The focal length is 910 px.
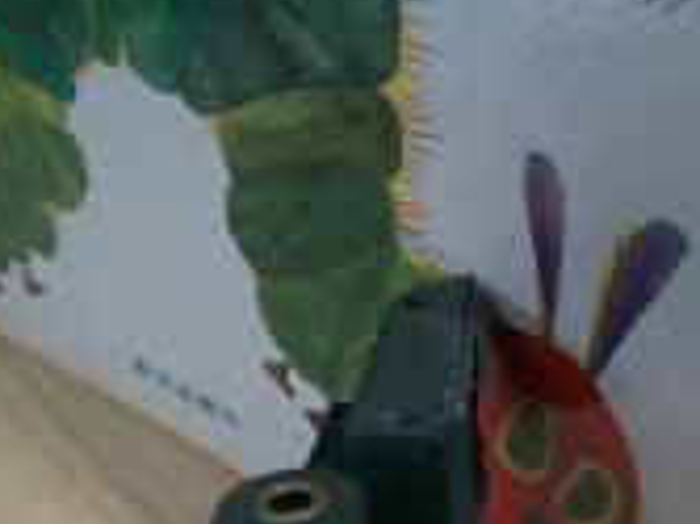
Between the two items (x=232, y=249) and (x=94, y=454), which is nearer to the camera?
(x=232, y=249)

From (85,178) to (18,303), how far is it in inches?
2.08

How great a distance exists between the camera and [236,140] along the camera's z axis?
0.361 ft

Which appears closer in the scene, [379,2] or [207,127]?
[379,2]

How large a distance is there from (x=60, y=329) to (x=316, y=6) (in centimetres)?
11.3

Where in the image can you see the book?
(270, 69)

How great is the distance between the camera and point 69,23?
122 millimetres

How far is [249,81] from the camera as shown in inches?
4.03

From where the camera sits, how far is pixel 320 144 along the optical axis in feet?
0.327

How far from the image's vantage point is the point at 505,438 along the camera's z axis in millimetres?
96

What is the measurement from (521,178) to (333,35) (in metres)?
0.024

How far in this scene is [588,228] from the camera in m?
0.081

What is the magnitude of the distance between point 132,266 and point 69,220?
0.015 m

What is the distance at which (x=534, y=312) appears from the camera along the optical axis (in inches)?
3.48

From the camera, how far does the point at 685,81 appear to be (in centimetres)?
6.9

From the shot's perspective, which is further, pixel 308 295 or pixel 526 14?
pixel 308 295

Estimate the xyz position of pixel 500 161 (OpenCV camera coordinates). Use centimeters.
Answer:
(1.4, -0.9, 8.5)

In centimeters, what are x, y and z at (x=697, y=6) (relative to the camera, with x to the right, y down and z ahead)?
(2.6, -1.9, 6.6)
